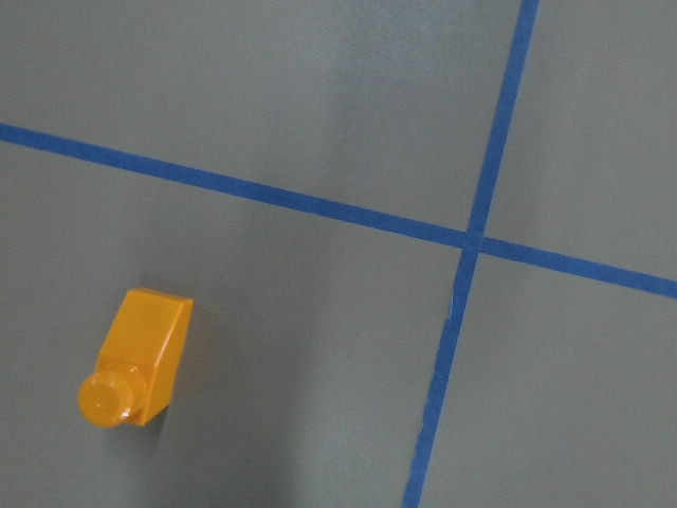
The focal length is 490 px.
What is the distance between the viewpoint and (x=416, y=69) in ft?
0.919

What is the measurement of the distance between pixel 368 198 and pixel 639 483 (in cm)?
22.7

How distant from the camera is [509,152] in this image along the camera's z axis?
0.920 ft

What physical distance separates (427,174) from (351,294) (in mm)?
82

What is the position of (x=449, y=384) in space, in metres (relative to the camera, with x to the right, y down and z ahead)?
(0.063, 0.076, 0.280)

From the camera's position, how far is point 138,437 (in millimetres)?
280

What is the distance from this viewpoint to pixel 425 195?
0.280 m

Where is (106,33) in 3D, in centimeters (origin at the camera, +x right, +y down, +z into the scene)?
(-13.4, -12.6, 27.9)

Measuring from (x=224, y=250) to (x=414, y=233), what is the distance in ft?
0.357

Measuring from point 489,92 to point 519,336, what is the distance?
141 millimetres

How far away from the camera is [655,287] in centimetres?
28.1

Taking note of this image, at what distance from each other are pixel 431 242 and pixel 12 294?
24.2cm

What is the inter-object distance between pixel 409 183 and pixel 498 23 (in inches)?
4.14

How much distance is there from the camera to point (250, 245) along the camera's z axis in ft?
0.918

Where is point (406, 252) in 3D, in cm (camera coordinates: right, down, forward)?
(3.8, 0.0, 28.0)

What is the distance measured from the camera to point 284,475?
0.280 metres

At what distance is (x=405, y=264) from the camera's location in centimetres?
28.0

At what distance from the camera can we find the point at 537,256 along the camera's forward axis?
28.0 cm
